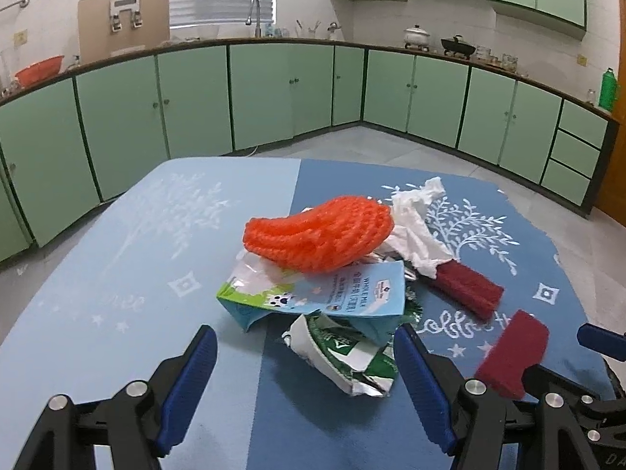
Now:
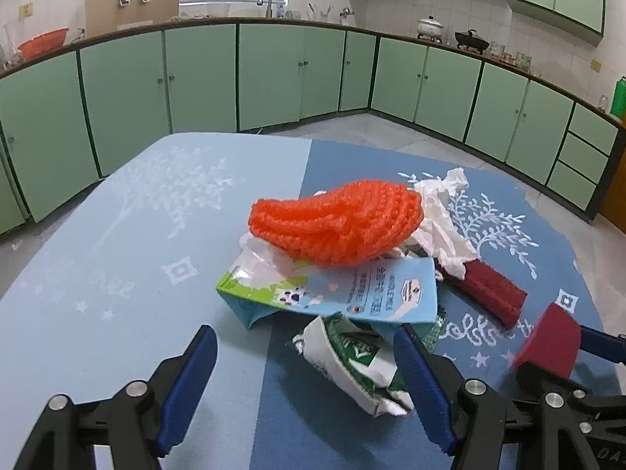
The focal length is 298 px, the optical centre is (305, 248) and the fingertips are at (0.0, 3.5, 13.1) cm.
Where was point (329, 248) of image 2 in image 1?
[309, 257]
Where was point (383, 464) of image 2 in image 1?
[364, 444]
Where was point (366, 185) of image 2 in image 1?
[342, 201]
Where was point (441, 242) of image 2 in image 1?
[414, 246]
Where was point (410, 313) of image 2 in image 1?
[380, 308]
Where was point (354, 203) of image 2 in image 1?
[328, 218]
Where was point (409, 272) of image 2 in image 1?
[381, 274]
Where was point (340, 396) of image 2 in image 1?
[322, 380]
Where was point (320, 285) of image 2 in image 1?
[305, 290]
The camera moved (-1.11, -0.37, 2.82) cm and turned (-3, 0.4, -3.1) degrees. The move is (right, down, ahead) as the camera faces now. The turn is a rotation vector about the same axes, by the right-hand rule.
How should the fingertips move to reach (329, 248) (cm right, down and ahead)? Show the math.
Match in image 1: (309, 257)
Lens distortion: small
With the camera's turn undone = (309, 257) rotated by (3, -0.4, 3.1) degrees = (307, 242)
Shift in x = 307 - 329 = -22 px
Pixels from centre = 307 - 305 = 2 px
Depth = (focal length * move right - pixels from centre * move ahead) / shift = (298 * (-1.11) - 2 * 2.82) / (-22) = (-330.78 - 5.64) / (-22) = -336.42 / (-22) = 15.3 cm
Right of the camera = (x - centre x) * depth / focal length = (329 - 305) * 15.3 / 298 = 1.2 cm
Down from the camera = (y - centre y) * depth / focal length = (248 - 248) * 15.3 / 298 = 0.0 cm
From the fingertips = (right, down, depth) - fingertips = (1.2, 0.0, 15.3) - (0.0, 3.5, 13.1) = (1.2, -3.5, 2.2) cm
Between the fingers? no
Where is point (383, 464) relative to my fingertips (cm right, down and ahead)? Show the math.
Match in image 1: (364, 444)
Lens distortion: too large to triangulate
Depth ≈ 11.6 cm
Right of the camera ≈ 3.9 cm
Down from the camera ≈ 10.7 cm
From the fingertips = (right, down, depth) - fingertips = (3.9, 10.7, 11.6) - (0.0, 3.5, 13.1) = (3.9, 7.2, -1.5) cm
Between the fingers? no
